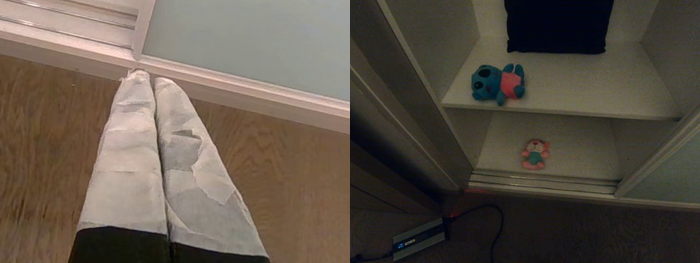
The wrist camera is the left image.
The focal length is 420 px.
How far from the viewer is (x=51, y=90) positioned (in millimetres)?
707

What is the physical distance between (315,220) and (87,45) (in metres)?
0.47

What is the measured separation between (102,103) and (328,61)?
1.158 feet

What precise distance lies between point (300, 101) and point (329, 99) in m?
0.05

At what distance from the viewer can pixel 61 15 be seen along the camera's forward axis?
0.68 metres

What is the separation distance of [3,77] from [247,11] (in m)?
0.42

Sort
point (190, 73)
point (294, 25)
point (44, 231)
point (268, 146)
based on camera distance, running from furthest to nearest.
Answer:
point (268, 146)
point (190, 73)
point (44, 231)
point (294, 25)

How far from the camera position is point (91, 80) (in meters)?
0.73

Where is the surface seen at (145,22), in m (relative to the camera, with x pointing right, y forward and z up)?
(-0.042, 0.588, 0.154)

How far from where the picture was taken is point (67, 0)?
2.265 feet

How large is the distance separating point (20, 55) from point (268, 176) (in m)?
0.48

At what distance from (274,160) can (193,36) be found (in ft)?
0.90

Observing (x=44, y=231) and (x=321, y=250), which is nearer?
(x=44, y=231)

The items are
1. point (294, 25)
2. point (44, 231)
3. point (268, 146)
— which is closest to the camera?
point (294, 25)

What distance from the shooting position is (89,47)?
67.5 cm

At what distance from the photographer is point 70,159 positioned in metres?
0.68

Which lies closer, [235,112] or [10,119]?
[10,119]

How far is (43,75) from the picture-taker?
711mm

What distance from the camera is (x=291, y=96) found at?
0.72m

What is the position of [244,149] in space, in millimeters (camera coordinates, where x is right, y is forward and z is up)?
(115, 752, -30)

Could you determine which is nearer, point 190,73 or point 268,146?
point 190,73

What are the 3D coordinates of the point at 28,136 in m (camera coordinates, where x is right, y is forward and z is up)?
(-0.243, 0.671, -0.009)

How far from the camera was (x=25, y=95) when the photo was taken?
0.69 metres
